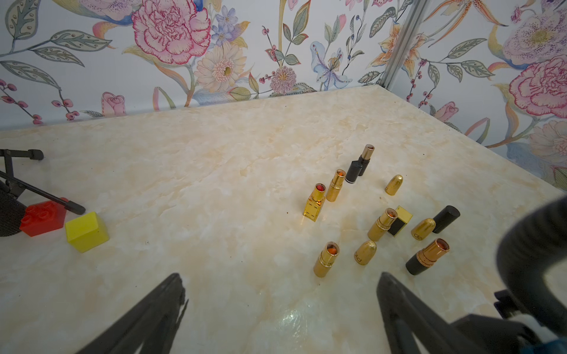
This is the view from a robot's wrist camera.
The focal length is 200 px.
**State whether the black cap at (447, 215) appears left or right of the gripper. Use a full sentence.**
Relative to the gripper, the black cap at (447, 215) is on the right.

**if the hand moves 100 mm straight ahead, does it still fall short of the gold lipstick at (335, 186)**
yes

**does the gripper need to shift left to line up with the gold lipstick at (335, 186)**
no

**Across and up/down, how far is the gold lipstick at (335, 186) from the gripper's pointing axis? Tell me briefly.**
Shift 9.2 cm to the right and 8.3 cm down.

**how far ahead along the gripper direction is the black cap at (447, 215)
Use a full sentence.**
The fingertips would draw level with the black cap at (447, 215) after a forward move of 18.6 cm.

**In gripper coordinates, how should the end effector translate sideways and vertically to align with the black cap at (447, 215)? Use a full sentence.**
The gripper should go 26.1 cm to the right and 11.0 cm down.

